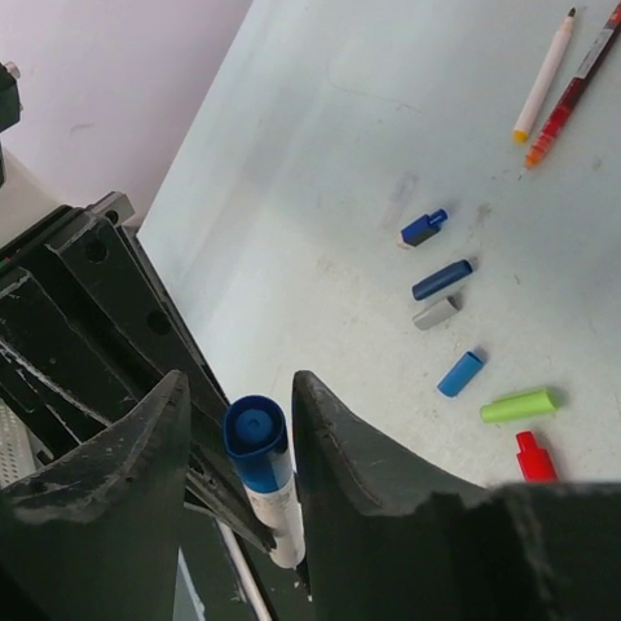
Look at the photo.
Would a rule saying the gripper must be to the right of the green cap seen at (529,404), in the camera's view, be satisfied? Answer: no
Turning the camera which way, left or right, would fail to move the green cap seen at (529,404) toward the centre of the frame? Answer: left
